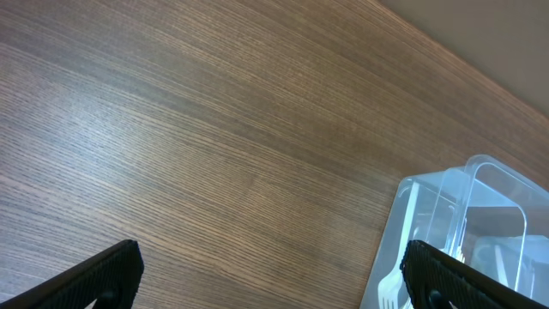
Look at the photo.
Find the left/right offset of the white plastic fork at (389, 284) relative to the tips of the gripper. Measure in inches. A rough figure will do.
Estimate: 5 in to the right.
